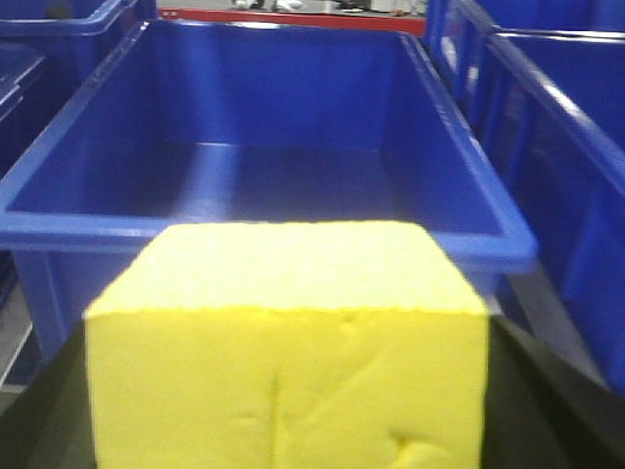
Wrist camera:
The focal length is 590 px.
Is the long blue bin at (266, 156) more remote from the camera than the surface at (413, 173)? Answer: yes
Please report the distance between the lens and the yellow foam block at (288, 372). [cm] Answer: 7.7 centimeters
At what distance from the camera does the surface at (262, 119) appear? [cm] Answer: 82.9 centimeters
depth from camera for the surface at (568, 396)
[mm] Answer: 84 millimeters
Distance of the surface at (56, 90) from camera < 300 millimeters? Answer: no
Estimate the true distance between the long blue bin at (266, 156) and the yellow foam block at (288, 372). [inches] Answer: 29.6 inches
